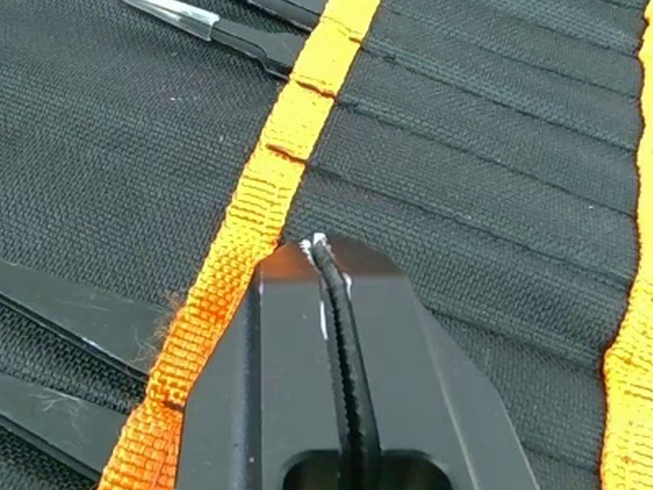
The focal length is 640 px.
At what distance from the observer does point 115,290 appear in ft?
0.328

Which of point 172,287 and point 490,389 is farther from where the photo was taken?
point 172,287

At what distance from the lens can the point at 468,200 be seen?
0.378ft

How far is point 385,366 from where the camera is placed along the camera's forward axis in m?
0.066

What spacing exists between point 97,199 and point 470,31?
0.274 ft

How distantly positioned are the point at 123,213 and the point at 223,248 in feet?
0.061

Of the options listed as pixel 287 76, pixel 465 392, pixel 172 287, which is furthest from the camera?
pixel 287 76

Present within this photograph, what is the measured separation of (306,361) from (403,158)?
0.201 ft

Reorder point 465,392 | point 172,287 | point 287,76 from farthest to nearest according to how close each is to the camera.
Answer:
1. point 287,76
2. point 172,287
3. point 465,392

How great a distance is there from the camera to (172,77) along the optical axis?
121 millimetres

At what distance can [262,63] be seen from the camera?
0.407 ft

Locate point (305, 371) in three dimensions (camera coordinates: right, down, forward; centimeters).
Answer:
(-0.2, 1.2, 6.4)

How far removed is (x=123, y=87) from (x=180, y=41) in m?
0.017

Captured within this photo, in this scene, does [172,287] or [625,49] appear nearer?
[172,287]

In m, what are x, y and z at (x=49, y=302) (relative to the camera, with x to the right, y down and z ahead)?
(-0.042, 0.009, 0.093)

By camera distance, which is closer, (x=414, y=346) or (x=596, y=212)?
(x=414, y=346)

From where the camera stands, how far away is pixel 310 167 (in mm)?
114

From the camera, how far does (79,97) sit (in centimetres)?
11.4

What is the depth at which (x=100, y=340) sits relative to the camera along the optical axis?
0.092 metres

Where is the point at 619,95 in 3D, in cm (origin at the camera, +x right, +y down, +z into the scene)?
(5.8, -3.0, 13.5)

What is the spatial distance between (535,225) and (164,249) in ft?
0.208

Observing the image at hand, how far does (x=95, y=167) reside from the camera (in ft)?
0.355

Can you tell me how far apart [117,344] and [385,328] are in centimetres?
4.4
